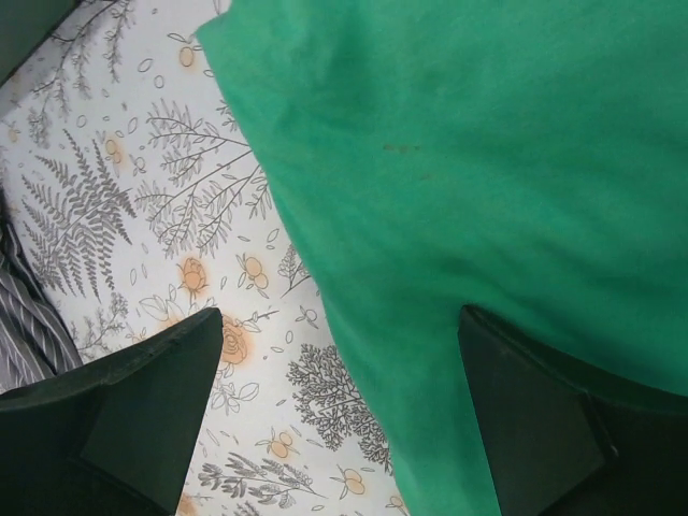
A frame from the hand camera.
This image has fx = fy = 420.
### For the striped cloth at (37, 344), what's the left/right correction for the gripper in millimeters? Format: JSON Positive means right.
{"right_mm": -230}

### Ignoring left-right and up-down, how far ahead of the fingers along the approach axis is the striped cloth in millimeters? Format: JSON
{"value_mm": 72}

